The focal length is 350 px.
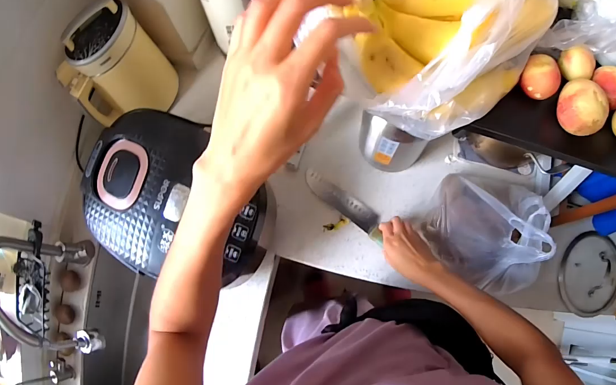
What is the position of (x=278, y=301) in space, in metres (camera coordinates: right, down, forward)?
(-0.127, 0.427, 1.325)

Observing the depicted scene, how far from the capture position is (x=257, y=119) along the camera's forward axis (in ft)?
0.681

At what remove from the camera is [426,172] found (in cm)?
70.2

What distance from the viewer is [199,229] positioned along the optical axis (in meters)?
0.264

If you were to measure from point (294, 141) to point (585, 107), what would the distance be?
0.933 feet

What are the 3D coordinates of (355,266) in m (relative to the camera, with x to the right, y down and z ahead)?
(0.089, 0.147, 0.673)

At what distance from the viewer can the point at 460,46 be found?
0.227 metres

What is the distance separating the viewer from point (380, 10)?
10.00 inches

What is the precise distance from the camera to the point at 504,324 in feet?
1.260

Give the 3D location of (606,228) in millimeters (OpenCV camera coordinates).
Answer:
(666, 102, 573)

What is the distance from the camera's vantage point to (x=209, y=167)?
24.6 centimetres

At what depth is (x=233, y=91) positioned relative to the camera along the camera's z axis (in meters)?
0.215

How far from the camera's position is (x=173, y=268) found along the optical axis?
0.288m
